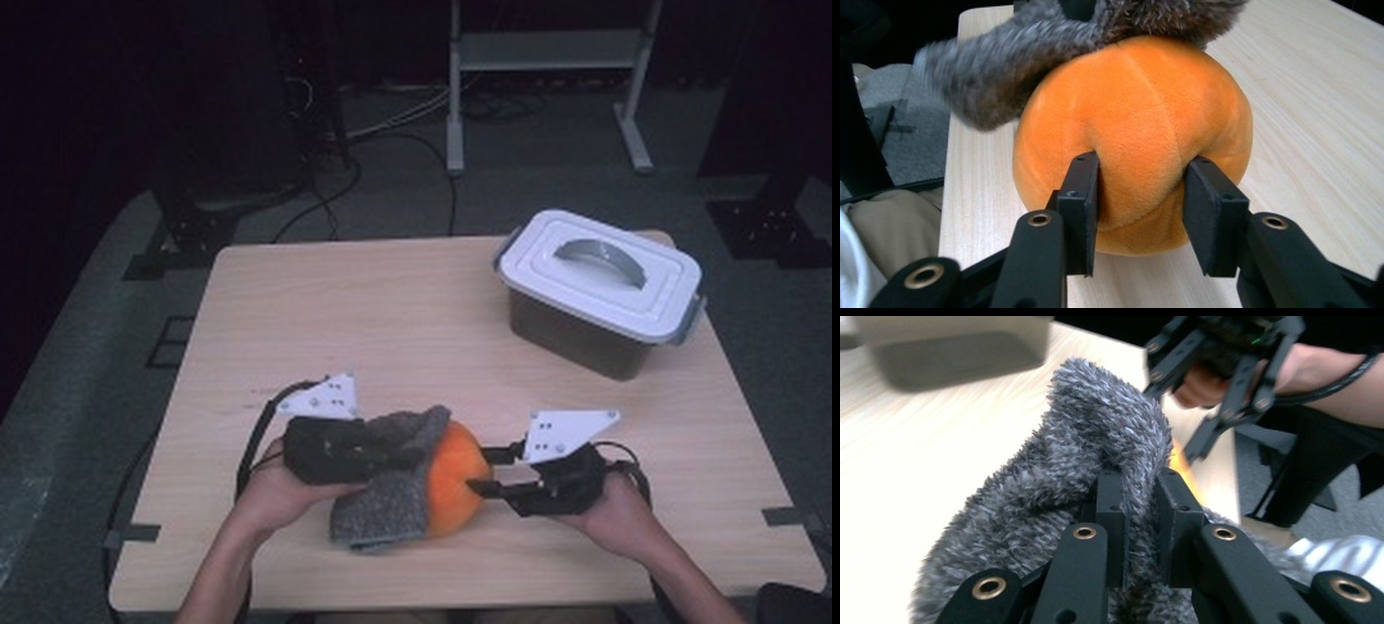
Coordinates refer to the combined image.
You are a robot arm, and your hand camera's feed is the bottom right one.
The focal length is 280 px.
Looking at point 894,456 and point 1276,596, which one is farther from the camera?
point 894,456

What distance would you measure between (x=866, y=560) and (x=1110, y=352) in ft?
1.368

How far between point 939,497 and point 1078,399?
0.203 m

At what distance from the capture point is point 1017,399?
0.338m

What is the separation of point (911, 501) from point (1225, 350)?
0.267 m

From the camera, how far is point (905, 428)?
10.79 inches

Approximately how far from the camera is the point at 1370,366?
287 mm

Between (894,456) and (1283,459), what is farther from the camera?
(1283,459)

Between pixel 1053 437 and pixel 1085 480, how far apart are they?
1.7 cm

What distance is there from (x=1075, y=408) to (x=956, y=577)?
0.065 m

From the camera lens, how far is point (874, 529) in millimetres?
204

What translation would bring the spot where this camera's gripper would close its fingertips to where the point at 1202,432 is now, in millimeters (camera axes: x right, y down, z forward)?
(45, -30, 55)

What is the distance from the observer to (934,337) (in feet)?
0.926

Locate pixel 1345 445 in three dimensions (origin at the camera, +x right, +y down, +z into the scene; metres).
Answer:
(0.325, -0.035, 0.383)

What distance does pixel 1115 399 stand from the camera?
8.4 centimetres

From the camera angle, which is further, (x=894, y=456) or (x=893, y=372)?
(x=893, y=372)

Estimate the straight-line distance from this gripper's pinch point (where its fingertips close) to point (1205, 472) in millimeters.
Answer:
223

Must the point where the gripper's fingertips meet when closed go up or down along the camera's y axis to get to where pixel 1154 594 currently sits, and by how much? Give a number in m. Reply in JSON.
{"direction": "down", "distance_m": 0.030}

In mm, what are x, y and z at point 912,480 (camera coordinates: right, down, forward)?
(-170, 9, 236)

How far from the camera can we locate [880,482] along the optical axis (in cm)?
23.0

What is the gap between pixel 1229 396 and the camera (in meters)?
0.174

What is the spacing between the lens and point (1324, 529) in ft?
3.875

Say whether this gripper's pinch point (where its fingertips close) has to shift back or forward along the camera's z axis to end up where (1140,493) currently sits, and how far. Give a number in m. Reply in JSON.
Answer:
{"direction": "back", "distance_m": 0.029}

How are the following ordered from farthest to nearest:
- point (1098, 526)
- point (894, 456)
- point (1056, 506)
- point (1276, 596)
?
1. point (894, 456)
2. point (1056, 506)
3. point (1098, 526)
4. point (1276, 596)

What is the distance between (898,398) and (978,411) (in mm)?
83

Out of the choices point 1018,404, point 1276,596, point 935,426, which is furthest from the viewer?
point 1018,404

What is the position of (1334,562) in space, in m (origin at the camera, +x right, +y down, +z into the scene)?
(0.263, 0.108, 0.326)
